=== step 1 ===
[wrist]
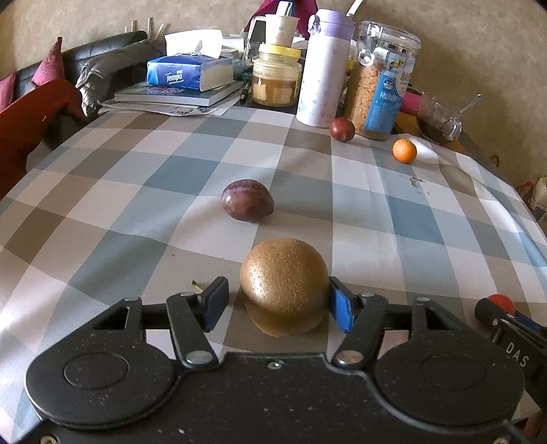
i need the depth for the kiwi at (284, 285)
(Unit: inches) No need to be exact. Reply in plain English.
About 5 in.
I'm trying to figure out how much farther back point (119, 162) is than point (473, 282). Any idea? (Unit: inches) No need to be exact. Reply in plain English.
Roughly 3 in.
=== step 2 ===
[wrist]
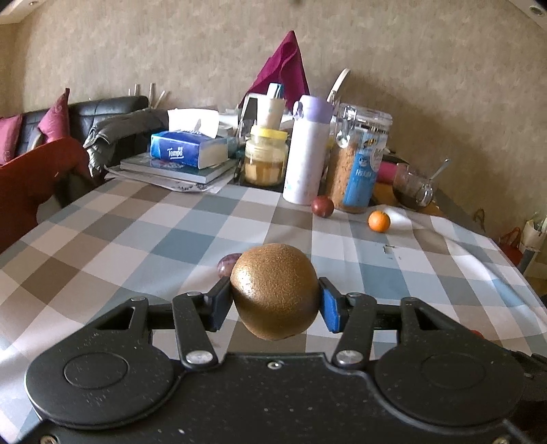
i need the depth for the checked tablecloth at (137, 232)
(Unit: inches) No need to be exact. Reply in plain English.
12 in or so.
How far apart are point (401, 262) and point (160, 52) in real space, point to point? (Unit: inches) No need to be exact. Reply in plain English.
I'd say 73 in.
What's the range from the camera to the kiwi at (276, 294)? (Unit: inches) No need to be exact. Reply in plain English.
I'd estimate 5 in.
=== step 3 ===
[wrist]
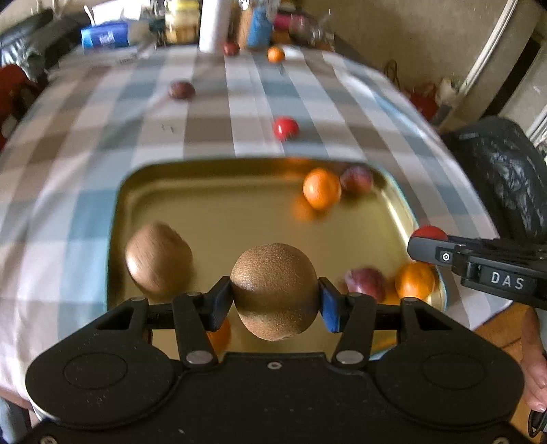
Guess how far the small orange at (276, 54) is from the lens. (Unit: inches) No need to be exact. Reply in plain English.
About 18 in.
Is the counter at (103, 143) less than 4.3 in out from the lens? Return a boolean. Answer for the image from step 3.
false
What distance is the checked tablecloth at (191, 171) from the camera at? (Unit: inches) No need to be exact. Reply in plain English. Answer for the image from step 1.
It's roughly 10 in from the lens.
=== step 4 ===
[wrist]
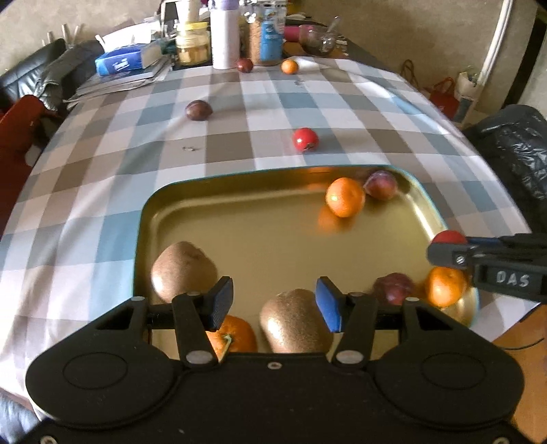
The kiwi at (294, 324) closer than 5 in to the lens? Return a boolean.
false
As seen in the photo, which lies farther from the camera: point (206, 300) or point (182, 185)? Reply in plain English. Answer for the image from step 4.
Point (182, 185) sits farther back.
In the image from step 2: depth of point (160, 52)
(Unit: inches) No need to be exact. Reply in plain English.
Its depth is about 52 in.
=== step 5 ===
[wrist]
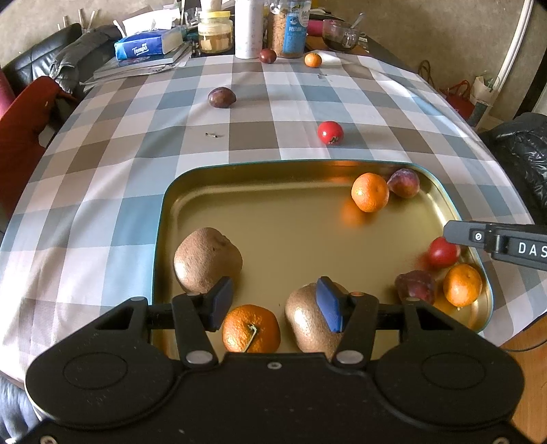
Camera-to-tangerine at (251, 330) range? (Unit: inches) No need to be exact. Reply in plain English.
The depth is 6 in.
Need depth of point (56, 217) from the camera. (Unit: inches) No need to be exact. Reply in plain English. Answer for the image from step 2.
The depth is 12 in.
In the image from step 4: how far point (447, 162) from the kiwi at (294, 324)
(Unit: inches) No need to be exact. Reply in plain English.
Roughly 15 in in a straight line.
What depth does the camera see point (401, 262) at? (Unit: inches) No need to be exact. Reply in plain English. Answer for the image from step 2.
Its depth is about 13 in.
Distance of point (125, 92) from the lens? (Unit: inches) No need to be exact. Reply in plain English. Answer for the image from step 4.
Its depth is about 18 in.
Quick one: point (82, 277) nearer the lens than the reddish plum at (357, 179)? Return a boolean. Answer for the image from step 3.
true
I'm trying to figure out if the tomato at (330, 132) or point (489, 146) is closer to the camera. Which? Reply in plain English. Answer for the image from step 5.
The tomato at (330, 132) is nearer the lens.
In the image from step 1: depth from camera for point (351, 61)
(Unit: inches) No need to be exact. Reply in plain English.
Its depth is about 13 in.
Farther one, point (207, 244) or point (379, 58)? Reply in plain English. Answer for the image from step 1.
The more distant is point (379, 58).
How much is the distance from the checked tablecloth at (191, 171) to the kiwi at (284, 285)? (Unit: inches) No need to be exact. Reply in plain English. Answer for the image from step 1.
Straight line: 7 in.
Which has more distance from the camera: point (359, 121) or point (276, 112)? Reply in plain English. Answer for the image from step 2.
Point (276, 112) is more distant.
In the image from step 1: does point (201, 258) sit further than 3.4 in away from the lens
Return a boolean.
true
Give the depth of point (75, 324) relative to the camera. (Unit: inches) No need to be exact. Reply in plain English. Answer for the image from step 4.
It's roughly 7 in from the lens.
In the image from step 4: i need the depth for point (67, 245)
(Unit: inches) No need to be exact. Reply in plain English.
I'd say 9 in.
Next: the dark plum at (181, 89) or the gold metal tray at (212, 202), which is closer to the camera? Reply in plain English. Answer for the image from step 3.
The gold metal tray, by the look of it.
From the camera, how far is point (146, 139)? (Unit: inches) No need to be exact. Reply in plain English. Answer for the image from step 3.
The depth is 11 in.
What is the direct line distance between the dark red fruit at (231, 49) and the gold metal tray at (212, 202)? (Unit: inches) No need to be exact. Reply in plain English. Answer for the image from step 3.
It's about 16 in.
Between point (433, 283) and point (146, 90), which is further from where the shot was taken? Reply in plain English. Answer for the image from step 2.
It would be point (146, 90).
